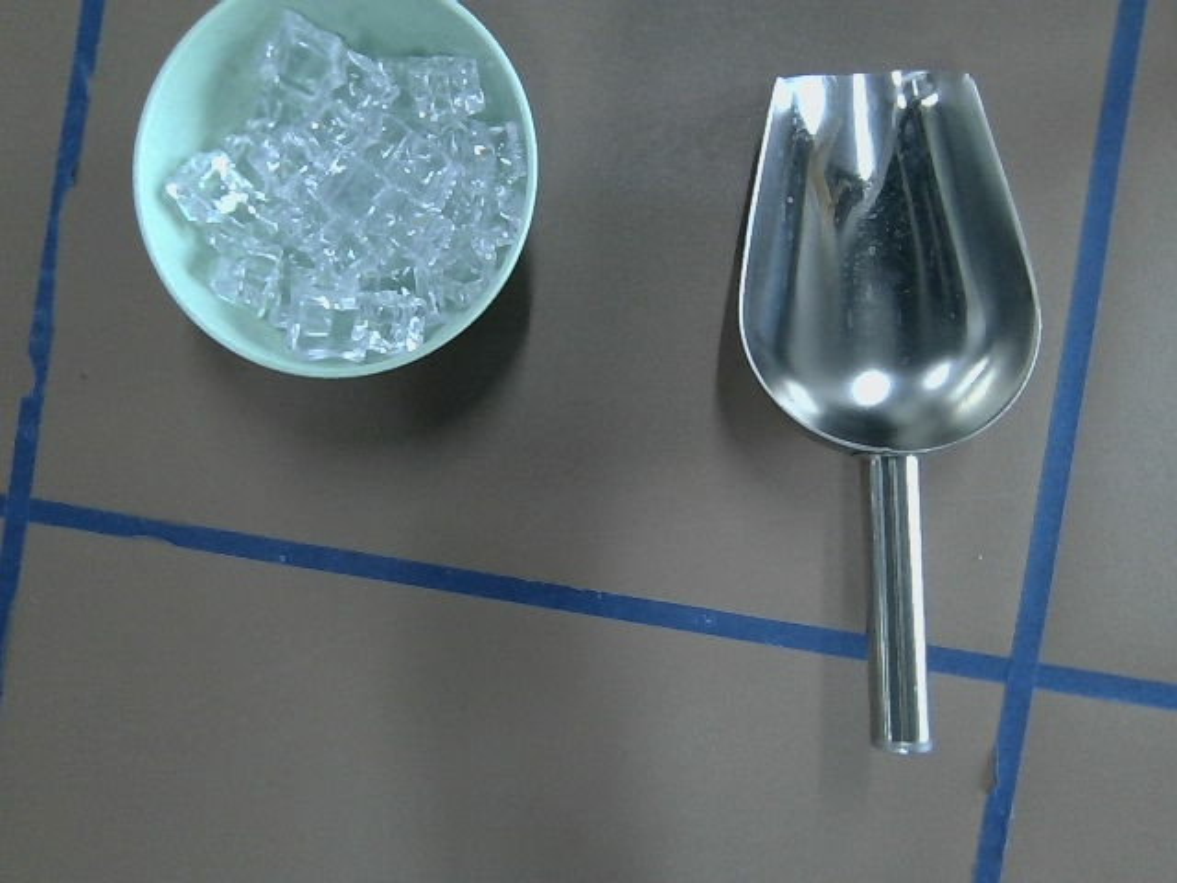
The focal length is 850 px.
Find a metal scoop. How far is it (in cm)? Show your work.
Position in the image: (887, 276)
Opposite edges: (889, 72), (889, 749)
Size in the image = 749 − 72 = 677 px
Physical size ≈ 23.9 cm
Depth = focal length × physical size ÷ size in the image = 850 × 23.9 ÷ 677 = 30.0 cm
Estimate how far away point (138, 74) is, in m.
0.341
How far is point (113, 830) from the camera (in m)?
0.345
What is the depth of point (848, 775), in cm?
32.7
